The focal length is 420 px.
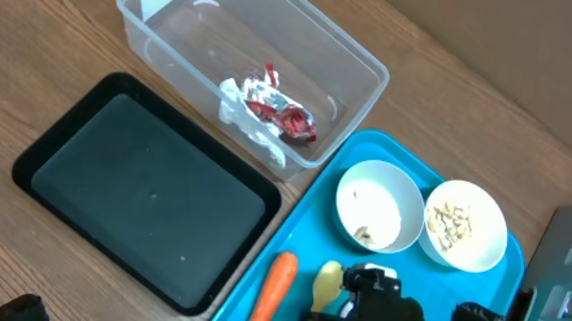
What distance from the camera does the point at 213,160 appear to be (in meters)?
0.548

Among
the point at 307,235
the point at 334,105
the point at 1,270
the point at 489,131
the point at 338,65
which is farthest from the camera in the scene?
the point at 489,131

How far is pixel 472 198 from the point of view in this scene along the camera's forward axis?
0.602 metres

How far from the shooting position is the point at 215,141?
0.536 meters

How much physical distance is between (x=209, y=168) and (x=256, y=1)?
0.247 m

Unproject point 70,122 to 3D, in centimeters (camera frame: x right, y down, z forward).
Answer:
(-26.8, -4.7, 50.4)

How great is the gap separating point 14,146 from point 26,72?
10.4 centimetres

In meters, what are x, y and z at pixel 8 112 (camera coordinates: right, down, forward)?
(-0.346, -0.060, 0.496)

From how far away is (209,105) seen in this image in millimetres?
529

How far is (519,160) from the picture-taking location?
27.39 inches

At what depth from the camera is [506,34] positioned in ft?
2.194

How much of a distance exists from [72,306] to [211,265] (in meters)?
0.161

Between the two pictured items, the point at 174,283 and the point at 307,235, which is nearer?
the point at 174,283

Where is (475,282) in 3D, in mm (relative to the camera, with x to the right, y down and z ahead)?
(256, 167, 594)

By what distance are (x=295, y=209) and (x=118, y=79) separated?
288mm

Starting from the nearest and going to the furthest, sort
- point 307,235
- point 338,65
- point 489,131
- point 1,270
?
point 1,270, point 307,235, point 338,65, point 489,131

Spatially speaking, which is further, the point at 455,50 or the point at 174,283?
the point at 455,50

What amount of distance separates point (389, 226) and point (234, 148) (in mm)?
230

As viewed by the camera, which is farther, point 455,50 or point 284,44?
point 455,50

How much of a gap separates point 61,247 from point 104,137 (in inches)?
5.69

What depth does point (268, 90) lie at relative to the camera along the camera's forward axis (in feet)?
1.806

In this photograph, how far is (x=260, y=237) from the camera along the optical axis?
0.531 metres

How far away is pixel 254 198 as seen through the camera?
546 mm
